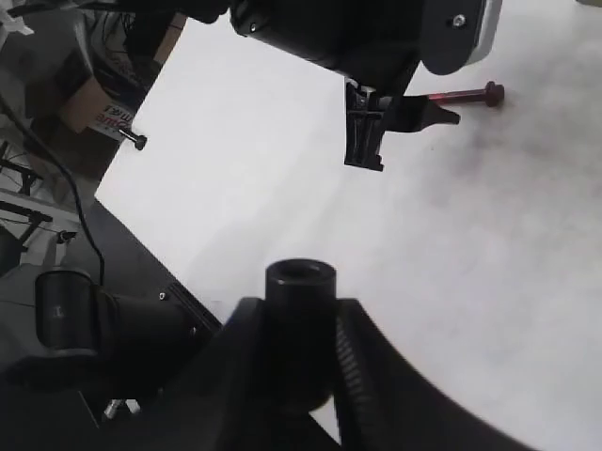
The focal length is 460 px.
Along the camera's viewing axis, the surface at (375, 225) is 407mm out.
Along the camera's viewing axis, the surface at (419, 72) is 429mm out.
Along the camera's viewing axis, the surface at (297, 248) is 452mm out.
